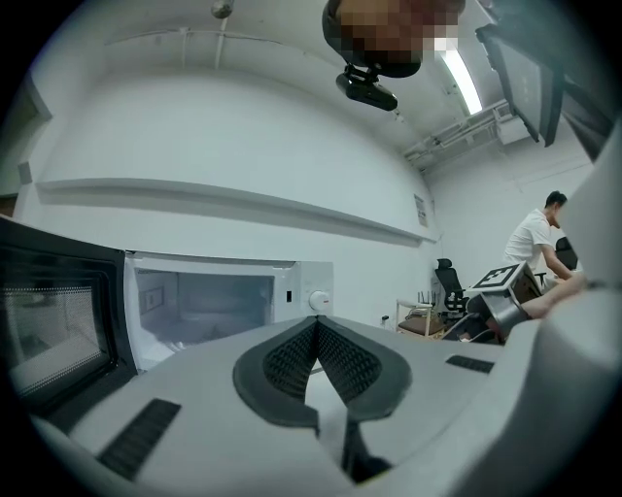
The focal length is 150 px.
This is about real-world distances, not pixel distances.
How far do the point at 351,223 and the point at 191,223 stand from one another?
4.479 feet

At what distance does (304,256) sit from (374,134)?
2.169 metres

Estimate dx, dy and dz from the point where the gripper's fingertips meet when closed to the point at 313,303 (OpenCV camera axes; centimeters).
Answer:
(-0.7, 5.4, 15.5)

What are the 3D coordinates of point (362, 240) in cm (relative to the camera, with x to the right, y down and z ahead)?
(53.1, -6.7, 150.5)

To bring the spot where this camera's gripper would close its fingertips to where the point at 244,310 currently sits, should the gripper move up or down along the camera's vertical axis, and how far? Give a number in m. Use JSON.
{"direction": "down", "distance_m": 0.173}

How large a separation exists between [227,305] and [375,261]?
4.879 feet

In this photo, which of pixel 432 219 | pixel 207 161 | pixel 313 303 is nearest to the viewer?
pixel 313 303

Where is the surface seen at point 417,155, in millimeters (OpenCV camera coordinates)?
(1937, -1688, 2118)

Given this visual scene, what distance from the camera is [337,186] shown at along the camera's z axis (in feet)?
4.077

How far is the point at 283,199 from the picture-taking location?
995 millimetres

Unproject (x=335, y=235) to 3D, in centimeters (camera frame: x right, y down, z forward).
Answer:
(21.2, -10.4, 134.3)

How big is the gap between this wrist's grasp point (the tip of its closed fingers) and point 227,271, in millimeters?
210

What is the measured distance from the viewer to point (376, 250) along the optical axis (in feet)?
5.218

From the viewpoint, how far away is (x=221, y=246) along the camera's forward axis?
880mm

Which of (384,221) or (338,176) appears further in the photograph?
(384,221)

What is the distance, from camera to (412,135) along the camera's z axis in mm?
1756

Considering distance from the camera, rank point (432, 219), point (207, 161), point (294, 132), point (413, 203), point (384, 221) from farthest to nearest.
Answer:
point (432, 219) → point (413, 203) → point (384, 221) → point (294, 132) → point (207, 161)

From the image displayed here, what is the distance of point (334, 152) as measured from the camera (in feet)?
4.299

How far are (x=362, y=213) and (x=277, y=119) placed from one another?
117.3 centimetres

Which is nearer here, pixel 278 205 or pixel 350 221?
pixel 278 205

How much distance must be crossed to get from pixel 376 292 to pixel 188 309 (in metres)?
1.606

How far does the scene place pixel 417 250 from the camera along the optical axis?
2.107m

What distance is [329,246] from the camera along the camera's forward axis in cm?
129.2

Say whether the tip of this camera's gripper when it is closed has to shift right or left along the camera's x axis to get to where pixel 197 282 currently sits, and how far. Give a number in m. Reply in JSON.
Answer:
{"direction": "left", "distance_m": 0.395}

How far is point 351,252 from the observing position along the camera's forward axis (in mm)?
1399

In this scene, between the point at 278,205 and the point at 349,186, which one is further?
the point at 349,186

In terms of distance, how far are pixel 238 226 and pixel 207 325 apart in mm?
722
